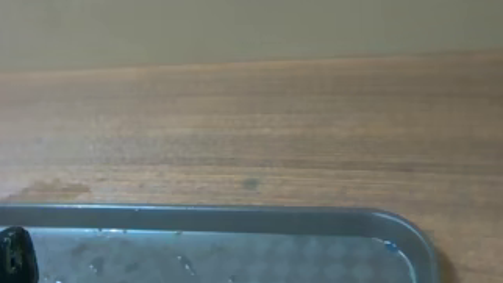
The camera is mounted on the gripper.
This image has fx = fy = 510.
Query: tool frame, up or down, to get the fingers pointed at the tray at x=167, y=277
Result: In the gripper's own frame, pointing straight at the tray at x=167, y=277 requires the gripper to move down.
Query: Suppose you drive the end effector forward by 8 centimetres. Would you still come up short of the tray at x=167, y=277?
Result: Yes
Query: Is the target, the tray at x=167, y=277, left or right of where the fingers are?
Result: To reach the tray at x=167, y=277, the hand has to go left.
